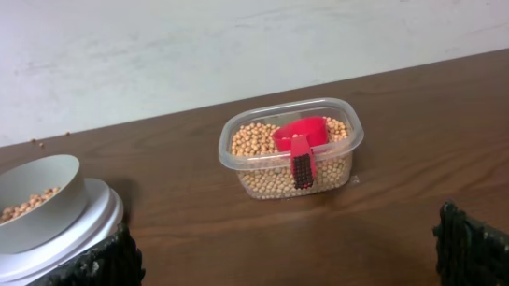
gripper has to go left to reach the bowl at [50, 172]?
Yep.
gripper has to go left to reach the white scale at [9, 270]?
Yep.
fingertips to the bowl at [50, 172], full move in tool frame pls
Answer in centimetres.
27.7cm left, then 11.8cm down, then 24.1cm forward.
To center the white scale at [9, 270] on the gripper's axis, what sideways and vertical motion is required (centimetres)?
25.9cm left, then 16.5cm down.
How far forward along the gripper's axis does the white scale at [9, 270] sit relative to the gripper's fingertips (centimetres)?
13.7cm forward.
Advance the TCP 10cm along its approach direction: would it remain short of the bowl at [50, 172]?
Yep.
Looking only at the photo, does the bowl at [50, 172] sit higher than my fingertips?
Yep.
